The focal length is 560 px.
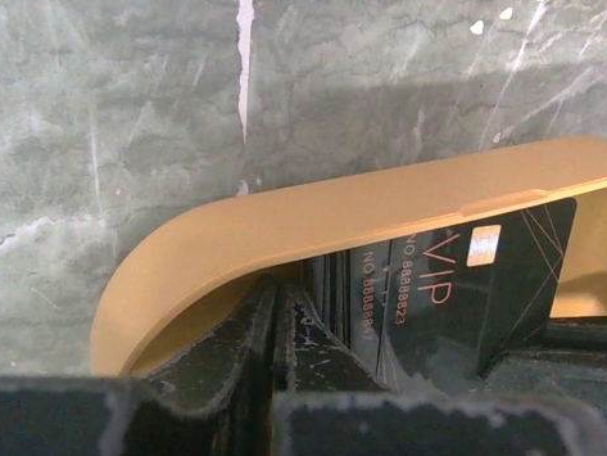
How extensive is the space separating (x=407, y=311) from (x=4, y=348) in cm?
9.9

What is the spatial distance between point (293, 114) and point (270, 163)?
0.014 meters

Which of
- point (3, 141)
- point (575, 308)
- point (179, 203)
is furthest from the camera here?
point (575, 308)

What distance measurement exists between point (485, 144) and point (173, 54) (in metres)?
0.100

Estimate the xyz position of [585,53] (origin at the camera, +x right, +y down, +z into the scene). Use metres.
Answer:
(0.091, -0.056, 0.177)

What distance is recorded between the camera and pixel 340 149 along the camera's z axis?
15.3cm

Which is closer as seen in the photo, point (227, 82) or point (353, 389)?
point (353, 389)

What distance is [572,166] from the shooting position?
0.473ft

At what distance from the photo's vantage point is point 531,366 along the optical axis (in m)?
0.150

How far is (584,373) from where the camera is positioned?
14.3cm

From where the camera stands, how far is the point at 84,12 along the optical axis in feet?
0.379

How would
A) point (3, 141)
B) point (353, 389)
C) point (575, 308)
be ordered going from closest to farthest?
1. point (353, 389)
2. point (3, 141)
3. point (575, 308)

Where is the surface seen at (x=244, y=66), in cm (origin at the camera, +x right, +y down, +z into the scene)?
(-1.4, -3.9, 13.4)

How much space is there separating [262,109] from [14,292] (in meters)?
0.074

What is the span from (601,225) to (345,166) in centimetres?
10.6

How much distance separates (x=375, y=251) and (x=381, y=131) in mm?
43

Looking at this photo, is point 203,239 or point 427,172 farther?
point 427,172

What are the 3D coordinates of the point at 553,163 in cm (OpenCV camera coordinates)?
(6.7, -1.7, 14.7)

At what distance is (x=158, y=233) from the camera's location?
13.5cm

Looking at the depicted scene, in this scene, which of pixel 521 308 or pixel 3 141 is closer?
pixel 3 141

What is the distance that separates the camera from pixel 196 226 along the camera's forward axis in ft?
0.416

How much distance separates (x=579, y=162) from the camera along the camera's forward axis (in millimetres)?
145

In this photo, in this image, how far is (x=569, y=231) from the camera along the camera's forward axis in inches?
5.88
